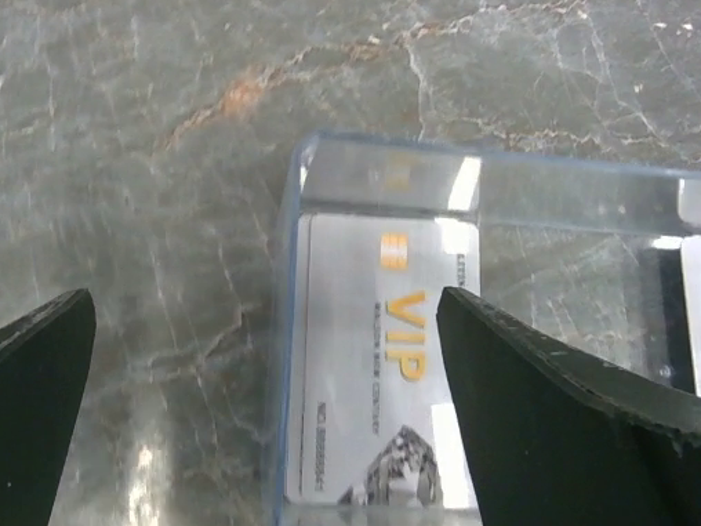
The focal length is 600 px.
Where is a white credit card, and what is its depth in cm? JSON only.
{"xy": [380, 430], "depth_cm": 18.3}
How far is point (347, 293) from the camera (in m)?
0.19
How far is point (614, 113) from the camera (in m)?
0.21
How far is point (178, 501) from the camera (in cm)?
17.5
